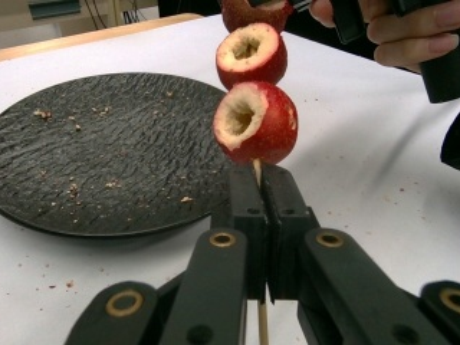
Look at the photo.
**Can you see the thin wooden skewer? (Y/N)**
Y

**Locate the textured black plate and estimate the distance from the camera (centimetres).**
column 66, row 151, 23.4 centimeters

